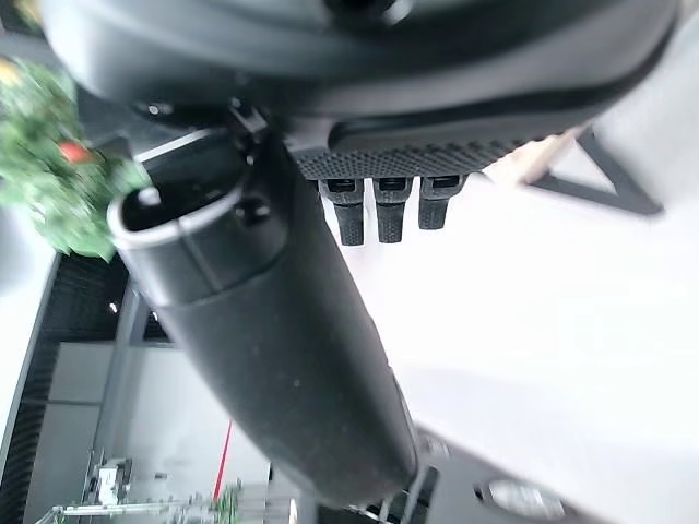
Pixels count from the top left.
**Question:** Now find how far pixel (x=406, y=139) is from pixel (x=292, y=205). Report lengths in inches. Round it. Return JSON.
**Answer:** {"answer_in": 1}

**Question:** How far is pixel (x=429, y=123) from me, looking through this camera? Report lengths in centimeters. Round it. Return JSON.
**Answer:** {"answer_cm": 6}

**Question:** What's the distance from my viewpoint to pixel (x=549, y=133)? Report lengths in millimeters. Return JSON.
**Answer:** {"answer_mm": 64}

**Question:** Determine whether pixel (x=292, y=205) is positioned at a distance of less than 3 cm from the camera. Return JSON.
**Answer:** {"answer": false}

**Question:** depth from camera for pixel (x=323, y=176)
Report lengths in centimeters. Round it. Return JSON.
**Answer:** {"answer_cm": 11}

